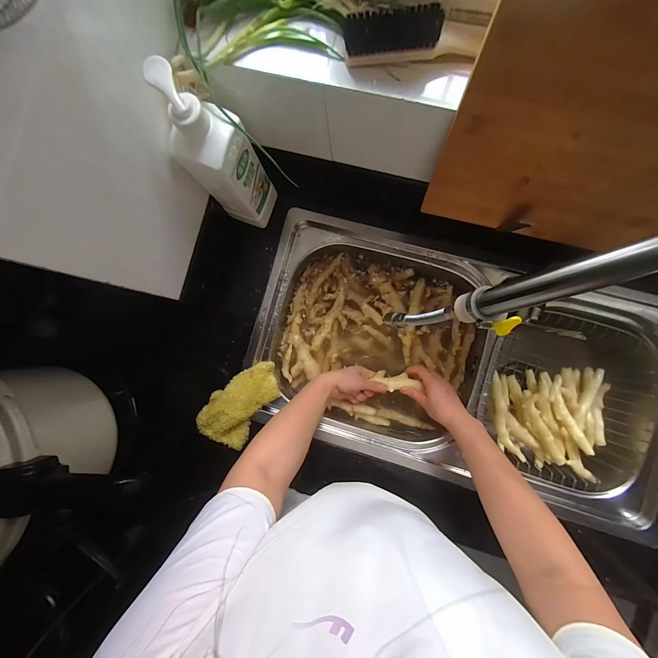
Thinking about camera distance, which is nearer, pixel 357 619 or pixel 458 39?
pixel 357 619

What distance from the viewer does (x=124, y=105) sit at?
12.56 inches

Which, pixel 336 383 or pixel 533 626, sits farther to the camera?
pixel 336 383

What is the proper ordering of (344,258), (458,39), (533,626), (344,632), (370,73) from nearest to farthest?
(344,632) → (533,626) → (458,39) → (370,73) → (344,258)

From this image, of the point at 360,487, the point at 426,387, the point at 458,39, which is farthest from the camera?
the point at 426,387

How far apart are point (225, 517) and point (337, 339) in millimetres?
388

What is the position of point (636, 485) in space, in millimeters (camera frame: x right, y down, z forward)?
(541, 277, 512)

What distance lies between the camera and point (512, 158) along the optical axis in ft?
1.11

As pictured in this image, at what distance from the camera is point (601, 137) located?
297mm

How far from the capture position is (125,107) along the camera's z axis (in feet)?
1.05

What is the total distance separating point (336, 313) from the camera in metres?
0.61

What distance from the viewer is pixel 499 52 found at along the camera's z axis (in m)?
0.26

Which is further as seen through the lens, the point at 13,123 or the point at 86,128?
the point at 86,128

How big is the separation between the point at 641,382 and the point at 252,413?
0.71 metres

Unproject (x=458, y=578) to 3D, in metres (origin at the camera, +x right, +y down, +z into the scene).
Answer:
(0.134, 0.257, 0.299)

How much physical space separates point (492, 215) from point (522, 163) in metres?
0.08

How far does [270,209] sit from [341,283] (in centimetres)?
20.0

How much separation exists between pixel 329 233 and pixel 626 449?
2.252 feet

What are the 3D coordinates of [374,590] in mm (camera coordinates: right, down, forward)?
(39, 224, 249)

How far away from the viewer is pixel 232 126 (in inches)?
14.43

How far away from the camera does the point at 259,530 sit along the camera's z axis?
28.3 centimetres

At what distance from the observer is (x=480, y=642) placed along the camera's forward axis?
0.753 feet

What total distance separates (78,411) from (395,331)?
545 millimetres
